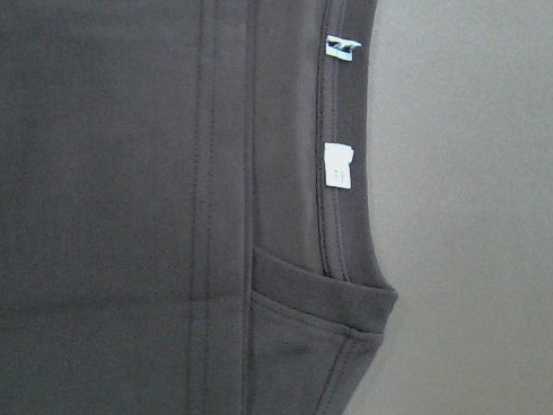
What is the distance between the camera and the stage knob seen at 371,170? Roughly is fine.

The camera can't see the stage knob from here.

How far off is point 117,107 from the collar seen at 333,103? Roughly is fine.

9 centimeters

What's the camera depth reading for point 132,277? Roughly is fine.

20 centimeters

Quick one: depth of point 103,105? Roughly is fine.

21 centimeters

